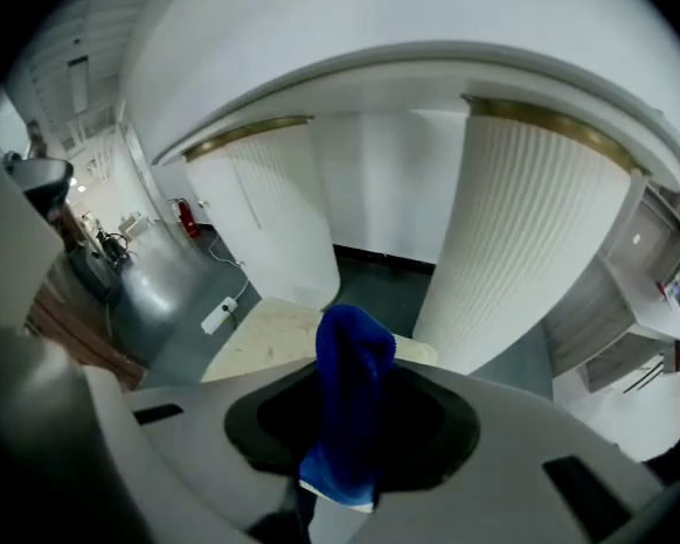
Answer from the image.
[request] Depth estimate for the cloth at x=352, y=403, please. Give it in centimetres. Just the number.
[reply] 8.1
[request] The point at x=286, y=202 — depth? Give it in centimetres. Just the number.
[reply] 45.5
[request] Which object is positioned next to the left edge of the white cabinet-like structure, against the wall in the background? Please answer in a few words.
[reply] A red fire extinguisher
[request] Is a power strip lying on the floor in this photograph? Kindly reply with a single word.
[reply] Yes
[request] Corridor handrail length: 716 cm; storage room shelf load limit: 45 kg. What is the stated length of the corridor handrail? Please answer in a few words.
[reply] 716 cm
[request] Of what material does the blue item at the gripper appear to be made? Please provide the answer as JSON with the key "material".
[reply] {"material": "fabric"}
